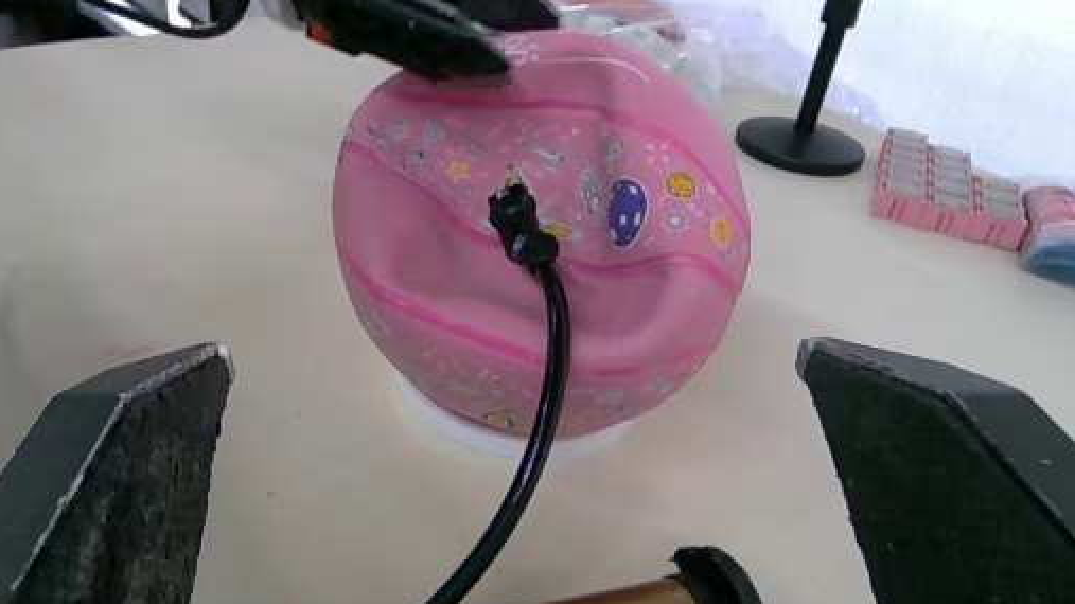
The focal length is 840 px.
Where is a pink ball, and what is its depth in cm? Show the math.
Pixel: (628, 168)
Opposite edges: (352, 304), (734, 169)
Size in the image = √((734 − 352)² + (304 − 169)²) = 405 px
Physical size ≈ 15.5 cm
Distance from the camera = focal length × physical size ÷ size in the image = 840 × 15.5 ÷ 405 = 32.1 cm
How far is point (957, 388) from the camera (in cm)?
7.7
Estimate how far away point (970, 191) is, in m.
0.576
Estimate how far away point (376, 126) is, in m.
0.364
